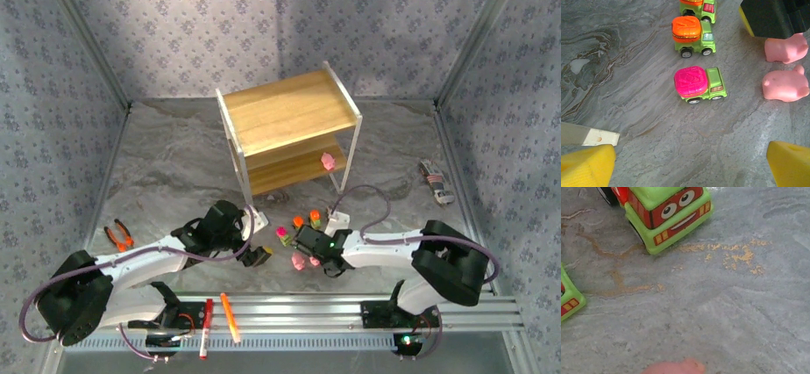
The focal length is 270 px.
**Question:** From the camera, how far is the table @ (779,275)?
**Answer:** 10.6 cm

**Question:** From the camera, how far is the red-backed truck @ (657,190)?
**Answer:** 8.2 cm

**Question:** From the camera, how far is the spot at pixel (749,200)?
**Answer:** 11.2 cm

